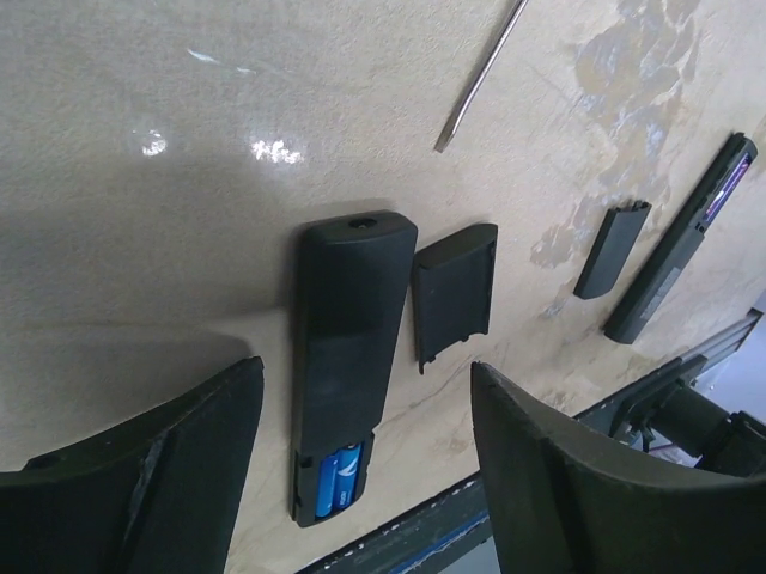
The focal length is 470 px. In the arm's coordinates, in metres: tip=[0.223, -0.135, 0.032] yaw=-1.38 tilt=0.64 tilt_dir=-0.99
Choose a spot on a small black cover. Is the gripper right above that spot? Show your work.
Small black cover: pixel (620, 227)
Going straight down, the gripper lands at: (345, 346)
Error right in the image: about 0.176 m
Error up in the image: about -0.008 m, ignoring height (the point only appears above the landing spot because of the viewpoint)
Image right, in the arm's axes = (cos(yaw), sin(yaw)) = (cos(-1.38), sin(-1.38)) = (0.190, -0.982)
Image up, in the arm's axes = (-sin(yaw), cos(yaw)) = (0.982, 0.190)
Move = error right * image right + error up * image up = 0.176 * (0.190, -0.982) + (-0.008) * (0.982, 0.190) = (0.026, -0.174) m
Target = tip + move = (0.223, -0.135) + (0.026, -0.174) = (0.249, -0.309) m
Length of the move = sqrt(0.026^2 + (-0.174)^2) = 0.176 m
Lined up (within 0.02 m)? 0.176 >= 0.02, so no
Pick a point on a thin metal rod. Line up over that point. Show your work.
Thin metal rod: pixel (453, 122)
Going straight down, the gripper lands at: (345, 346)
Error right in the image: about 0.048 m
Error up in the image: about 0.064 m
Image right, in the arm's axes = (cos(yaw), sin(yaw)) = (cos(-1.38), sin(-1.38)) = (0.190, -0.982)
Image up, in the arm's axes = (-sin(yaw), cos(yaw)) = (0.982, 0.190)
Move = error right * image right + error up * image up = 0.048 * (0.190, -0.982) + 0.064 * (0.982, 0.190) = (0.072, -0.035) m
Target = tip + move = (0.223, -0.135) + (0.072, -0.035) = (0.295, -0.170) m
Length of the move = sqrt(0.072^2 + (-0.035)^2) = 0.080 m
Lined up already (within 0.02 m)? 0.080 >= 0.02, so no
